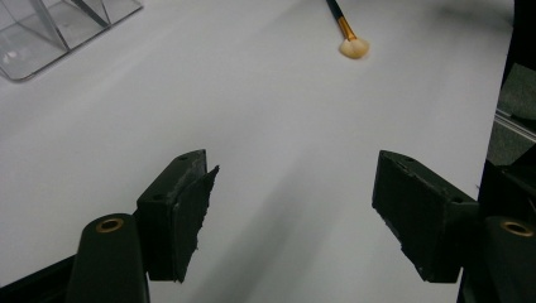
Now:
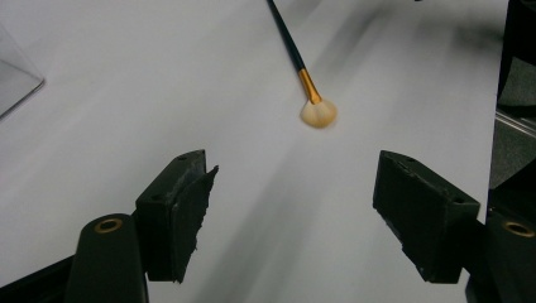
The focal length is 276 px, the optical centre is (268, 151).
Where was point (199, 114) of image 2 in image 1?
[259, 39]
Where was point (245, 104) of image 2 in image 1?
[295, 37]
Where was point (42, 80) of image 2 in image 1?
[141, 5]
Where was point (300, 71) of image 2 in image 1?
[339, 18]
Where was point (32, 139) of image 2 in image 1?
[136, 40]
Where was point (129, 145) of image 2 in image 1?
[207, 52]
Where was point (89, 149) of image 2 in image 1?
[177, 51]
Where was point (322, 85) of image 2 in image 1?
[356, 32]
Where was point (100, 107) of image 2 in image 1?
[184, 27]
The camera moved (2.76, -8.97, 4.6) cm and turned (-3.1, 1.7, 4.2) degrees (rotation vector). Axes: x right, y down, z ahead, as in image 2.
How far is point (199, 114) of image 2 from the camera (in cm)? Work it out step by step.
Same point in image 1: (259, 39)
Lens distortion: small
Corrected for the turn = (259, 39) rotated by (3.1, -1.7, -4.2) degrees = (242, 22)
Disparity in y = 22 − 114 = -92 px
Pixels from centre = 22 − 151 = -129 px
Depth = (focal length × move down − pixels from centre × move ahead) / disparity = (276 × (-8.97) − (-129) × 4.6) / (-92) = (-2475.72 − (-593.4)) / (-92) = -1882.32 / (-92) = 20.5 cm
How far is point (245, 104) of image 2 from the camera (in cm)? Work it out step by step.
Same point in image 1: (295, 37)
Lens distortion: small
Corrected for the turn = (295, 37) rotated by (3.1, -1.7, -4.2) degrees = (278, 18)
Disparity in y = 18 − 104 = -86 px
Pixels from centre = 18 − 151 = -133 px
Depth = (focal length × move down − pixels from centre × move ahead) / disparity = (276 × (-8.97) − (-133) × 4.6) / (-86) = (-2475.72 − (-611.8)) / (-86) = -1863.92 / (-86) = 21.7 cm
